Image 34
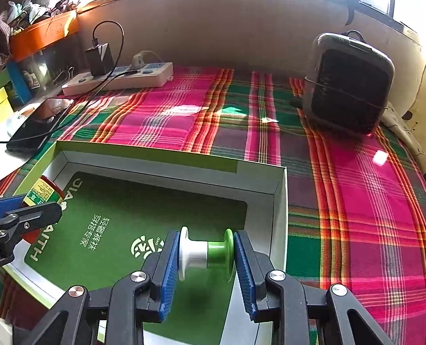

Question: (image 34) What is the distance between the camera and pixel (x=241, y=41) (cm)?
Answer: ~38.3 centimeters

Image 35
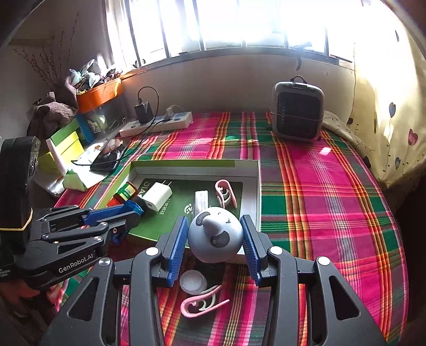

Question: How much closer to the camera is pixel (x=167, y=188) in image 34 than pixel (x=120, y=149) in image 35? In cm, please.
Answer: 21.7 centimeters

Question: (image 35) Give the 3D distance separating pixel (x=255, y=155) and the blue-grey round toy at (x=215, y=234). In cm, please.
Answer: ~24.3 centimeters

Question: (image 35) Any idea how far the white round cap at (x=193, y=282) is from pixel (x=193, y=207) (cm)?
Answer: ~11.1 centimeters

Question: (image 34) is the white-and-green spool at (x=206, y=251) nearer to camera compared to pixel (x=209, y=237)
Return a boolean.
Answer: true

